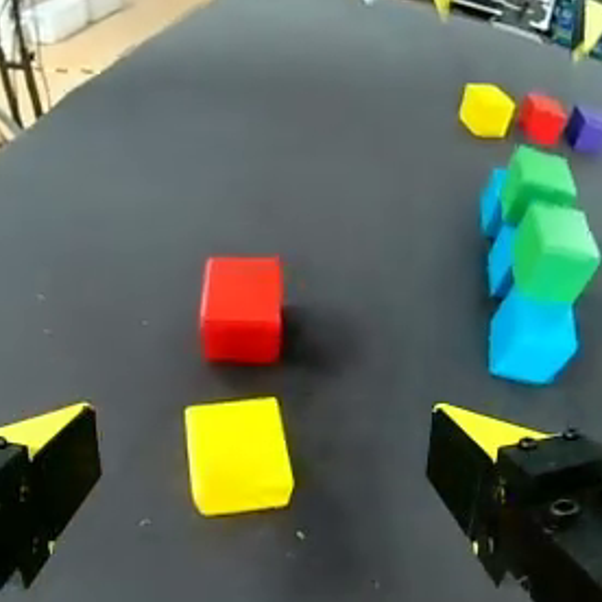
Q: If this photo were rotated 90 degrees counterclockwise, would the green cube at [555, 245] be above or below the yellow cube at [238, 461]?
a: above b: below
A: a: above
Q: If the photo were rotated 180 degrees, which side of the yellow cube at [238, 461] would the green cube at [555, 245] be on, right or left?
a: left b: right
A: a: left
